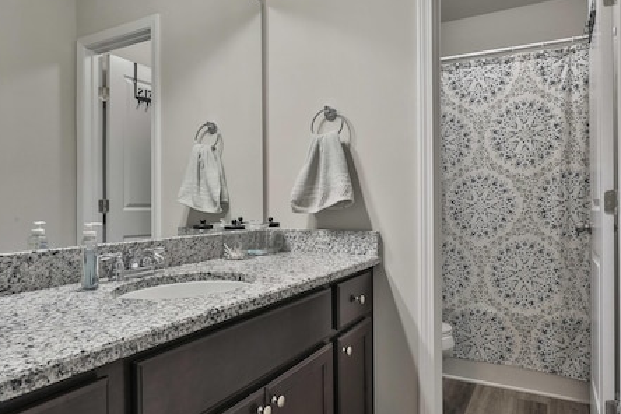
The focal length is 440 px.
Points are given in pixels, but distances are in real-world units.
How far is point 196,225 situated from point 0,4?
95cm

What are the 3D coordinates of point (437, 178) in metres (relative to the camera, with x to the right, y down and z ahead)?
(0.51, -0.12, 1.75)

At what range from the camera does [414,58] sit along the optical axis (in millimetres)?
1754

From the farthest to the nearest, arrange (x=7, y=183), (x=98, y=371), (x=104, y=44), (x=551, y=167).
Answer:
1. (x=551, y=167)
2. (x=104, y=44)
3. (x=7, y=183)
4. (x=98, y=371)

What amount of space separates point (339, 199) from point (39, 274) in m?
1.06

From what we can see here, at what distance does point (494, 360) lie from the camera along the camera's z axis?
2560 millimetres

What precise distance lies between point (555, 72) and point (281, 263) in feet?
6.27

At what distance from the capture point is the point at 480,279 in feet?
8.56

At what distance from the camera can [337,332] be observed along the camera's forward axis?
60.1 inches

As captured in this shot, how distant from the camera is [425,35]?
1.72 meters

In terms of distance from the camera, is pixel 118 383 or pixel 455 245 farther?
pixel 455 245

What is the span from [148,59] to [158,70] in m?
0.05

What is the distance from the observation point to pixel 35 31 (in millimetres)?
1194

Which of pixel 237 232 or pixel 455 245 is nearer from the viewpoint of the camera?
pixel 237 232

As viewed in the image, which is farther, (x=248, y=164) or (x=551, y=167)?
(x=551, y=167)

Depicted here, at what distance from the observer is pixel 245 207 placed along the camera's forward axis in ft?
6.64

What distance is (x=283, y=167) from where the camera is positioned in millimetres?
2077

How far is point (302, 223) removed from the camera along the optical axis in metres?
2.04

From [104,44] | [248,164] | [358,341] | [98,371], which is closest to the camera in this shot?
[98,371]

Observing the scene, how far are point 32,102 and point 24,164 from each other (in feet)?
0.56

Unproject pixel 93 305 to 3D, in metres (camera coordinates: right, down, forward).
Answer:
(-0.48, 0.22, 0.97)

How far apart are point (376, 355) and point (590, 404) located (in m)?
1.20

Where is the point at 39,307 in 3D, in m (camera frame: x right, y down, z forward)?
(-0.59, 0.22, 0.95)
